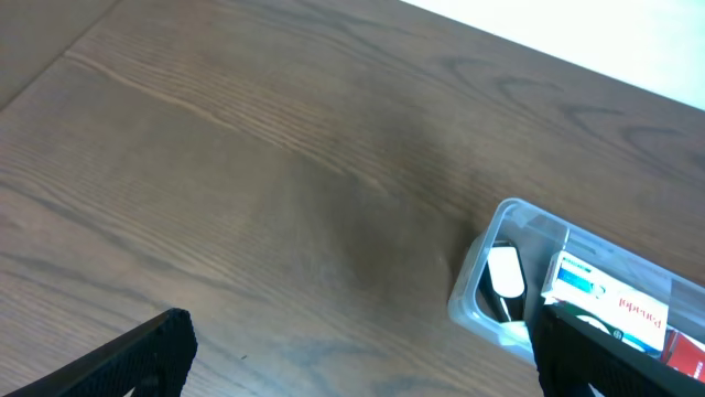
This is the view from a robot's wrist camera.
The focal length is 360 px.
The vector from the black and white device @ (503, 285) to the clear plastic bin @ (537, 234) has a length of 6.7 centimeters.
